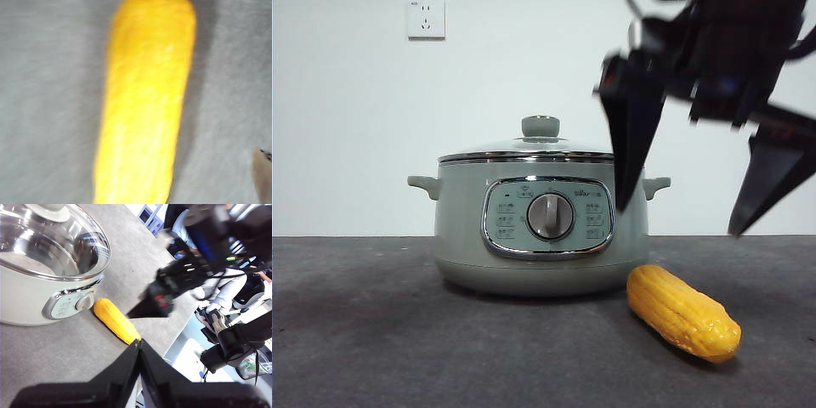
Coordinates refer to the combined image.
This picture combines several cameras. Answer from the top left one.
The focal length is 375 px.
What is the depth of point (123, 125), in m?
0.177
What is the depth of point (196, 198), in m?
0.213
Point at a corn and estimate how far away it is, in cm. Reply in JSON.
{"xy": [144, 119], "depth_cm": 17.5}
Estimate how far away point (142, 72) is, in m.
0.173
